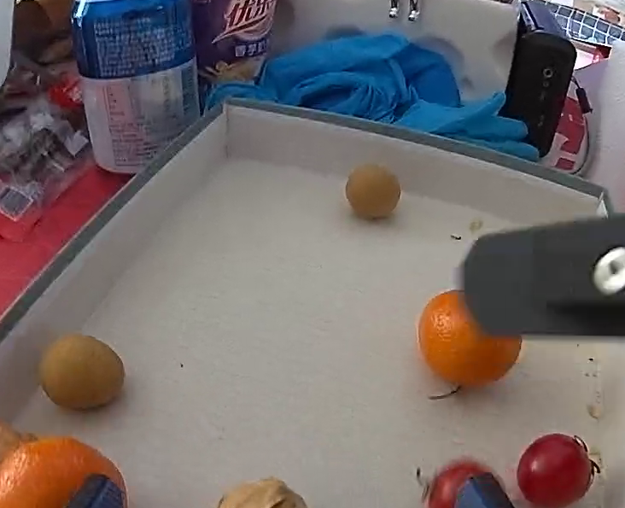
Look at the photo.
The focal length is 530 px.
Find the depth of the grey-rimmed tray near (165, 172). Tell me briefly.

0.230m.

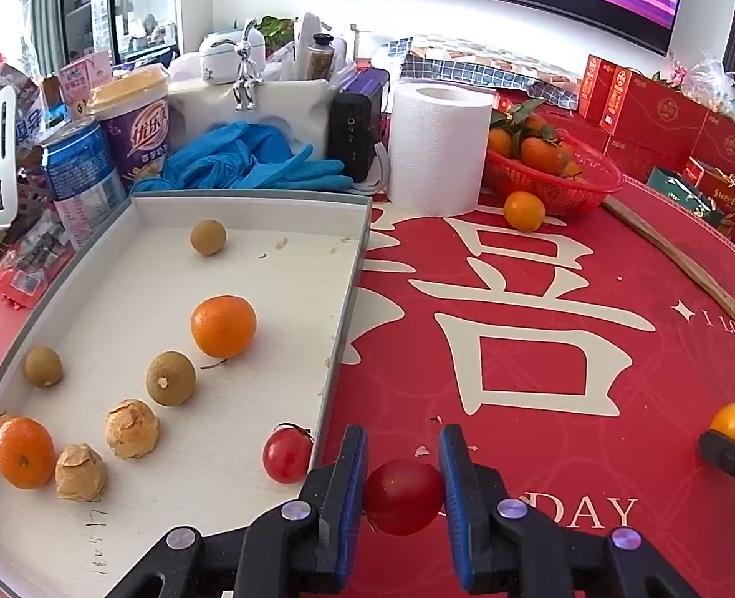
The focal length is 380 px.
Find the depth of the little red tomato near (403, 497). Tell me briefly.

0.094m.

